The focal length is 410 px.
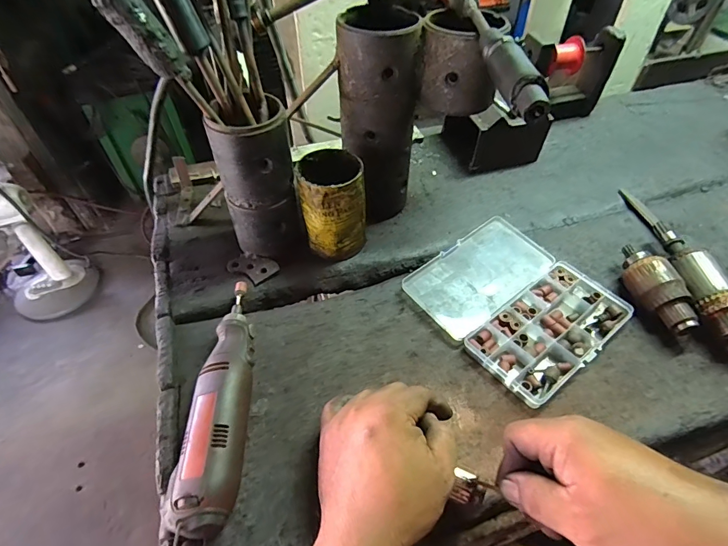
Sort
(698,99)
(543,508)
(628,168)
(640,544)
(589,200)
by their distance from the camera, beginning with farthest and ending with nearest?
(698,99) > (628,168) > (589,200) > (543,508) > (640,544)

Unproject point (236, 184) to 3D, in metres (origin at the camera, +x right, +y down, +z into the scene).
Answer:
(-0.135, -0.093, 0.438)

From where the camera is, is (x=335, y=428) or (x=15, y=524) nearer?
(x=335, y=428)

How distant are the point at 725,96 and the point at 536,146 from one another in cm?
51.1

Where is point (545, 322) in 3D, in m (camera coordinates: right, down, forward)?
(0.201, 0.055, 0.449)

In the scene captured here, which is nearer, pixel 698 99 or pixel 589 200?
pixel 589 200

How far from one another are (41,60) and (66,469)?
168.9cm

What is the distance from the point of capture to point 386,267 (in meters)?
0.526

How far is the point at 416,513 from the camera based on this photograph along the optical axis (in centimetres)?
27.3

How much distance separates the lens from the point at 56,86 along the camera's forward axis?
187.3 centimetres

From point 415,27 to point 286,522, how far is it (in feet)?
1.562

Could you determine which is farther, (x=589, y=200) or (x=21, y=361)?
(x=21, y=361)

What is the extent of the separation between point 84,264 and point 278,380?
165.9cm

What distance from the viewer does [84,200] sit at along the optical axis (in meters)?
1.744

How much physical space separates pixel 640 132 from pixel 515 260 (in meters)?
0.456

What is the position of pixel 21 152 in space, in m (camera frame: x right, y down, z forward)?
(-1.310, -0.457, 1.597)

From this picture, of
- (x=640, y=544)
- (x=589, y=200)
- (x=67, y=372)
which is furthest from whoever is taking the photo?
(x=67, y=372)

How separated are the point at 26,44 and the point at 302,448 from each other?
2208mm

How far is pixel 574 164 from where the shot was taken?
658 mm

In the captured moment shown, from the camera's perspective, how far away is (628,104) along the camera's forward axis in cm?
80.0

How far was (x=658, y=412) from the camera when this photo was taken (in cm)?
38.5

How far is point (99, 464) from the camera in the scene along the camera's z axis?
3.869ft

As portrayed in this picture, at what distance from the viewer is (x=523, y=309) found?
45.6 centimetres
